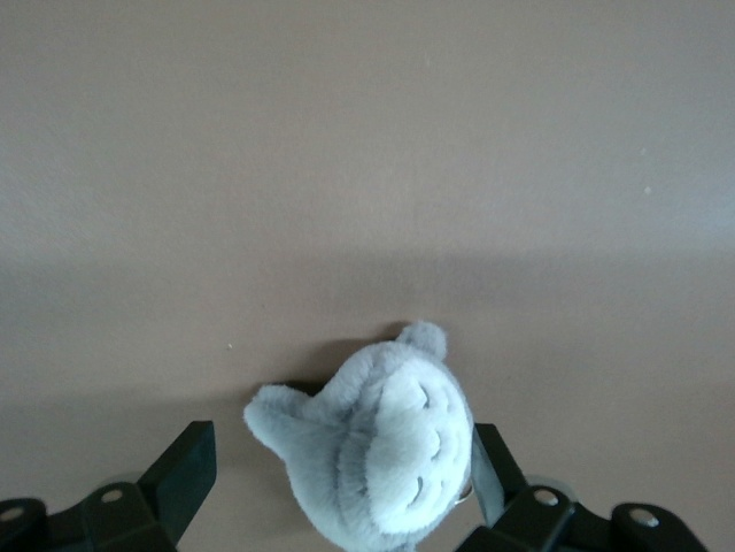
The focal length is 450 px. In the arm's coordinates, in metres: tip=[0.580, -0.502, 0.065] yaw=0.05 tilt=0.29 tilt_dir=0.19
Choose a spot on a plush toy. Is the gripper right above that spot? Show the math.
Plush toy: at (373, 449)
Going straight down, the gripper lands at: (335, 435)
Offset right in the image ≈ 0.012 m
Offset up in the image ≈ -0.002 m
Image right, in the arm's axes = (cos(yaw), sin(yaw)) = (cos(0.05), sin(0.05)) = (0.999, 0.050)
Image up, in the arm's axes = (-sin(yaw), cos(yaw)) = (-0.050, 0.999)
Move = offset right × image right + offset up × image up = 0.012 × (0.999, 0.050) + (-0.002) × (-0.050, 0.999) = (0.012, -0.001) m
Target = tip + move = (0.580, -0.502) + (0.012, -0.001) = (0.592, -0.503) m
Distance to move = √(0.012² + (-0.001)²) = 0.012 m
Lined up (within 0.02 m)? 0.012 < 0.02, so yes
